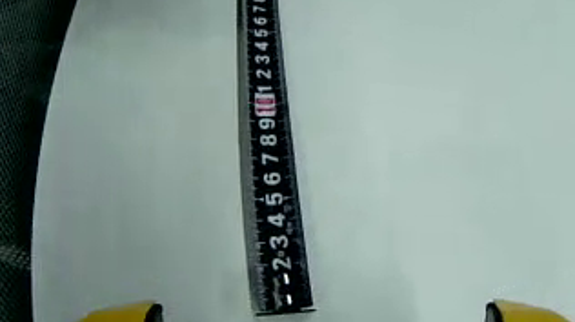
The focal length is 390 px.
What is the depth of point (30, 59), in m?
0.215
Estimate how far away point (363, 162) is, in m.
0.198
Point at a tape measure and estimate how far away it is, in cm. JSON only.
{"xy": [277, 255], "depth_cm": 16.0}
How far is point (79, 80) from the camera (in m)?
0.210
